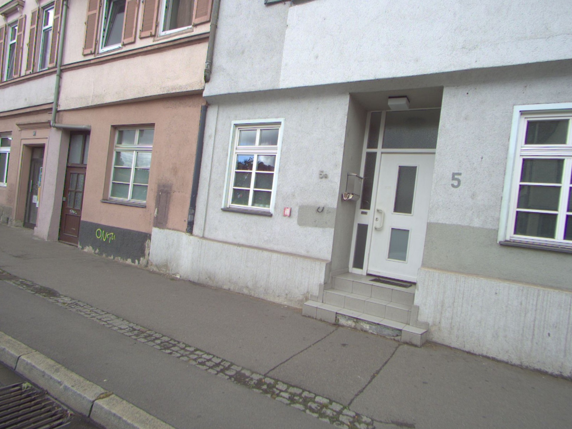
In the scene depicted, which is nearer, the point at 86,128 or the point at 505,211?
the point at 505,211

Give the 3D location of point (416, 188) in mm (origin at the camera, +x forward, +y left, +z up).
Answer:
(5973, -2176, 421)

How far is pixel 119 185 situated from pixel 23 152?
4.75 meters

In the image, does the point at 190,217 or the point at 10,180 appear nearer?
the point at 190,217

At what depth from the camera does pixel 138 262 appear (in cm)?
782

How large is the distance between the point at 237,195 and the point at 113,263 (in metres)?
3.31

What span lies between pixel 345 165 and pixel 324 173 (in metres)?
0.36

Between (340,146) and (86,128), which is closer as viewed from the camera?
(340,146)

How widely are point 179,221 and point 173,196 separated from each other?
0.54m

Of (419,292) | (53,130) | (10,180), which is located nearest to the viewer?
(419,292)

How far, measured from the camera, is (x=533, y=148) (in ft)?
14.8

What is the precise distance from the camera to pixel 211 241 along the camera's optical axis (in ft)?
22.5

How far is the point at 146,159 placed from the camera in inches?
321

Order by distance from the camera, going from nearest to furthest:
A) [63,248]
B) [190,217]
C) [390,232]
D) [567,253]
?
[567,253], [390,232], [190,217], [63,248]

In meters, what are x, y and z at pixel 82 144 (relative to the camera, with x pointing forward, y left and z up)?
(9.48, 5.52, 1.82)

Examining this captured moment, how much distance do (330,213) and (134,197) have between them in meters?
5.05

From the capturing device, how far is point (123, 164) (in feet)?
28.0

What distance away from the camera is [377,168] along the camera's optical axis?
6298mm

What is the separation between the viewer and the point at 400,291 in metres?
5.15

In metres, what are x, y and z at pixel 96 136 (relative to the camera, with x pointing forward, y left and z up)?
(8.84, 4.80, 1.89)

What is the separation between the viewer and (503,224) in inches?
179

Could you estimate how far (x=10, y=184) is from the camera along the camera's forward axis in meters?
11.2

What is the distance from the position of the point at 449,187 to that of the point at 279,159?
282 cm
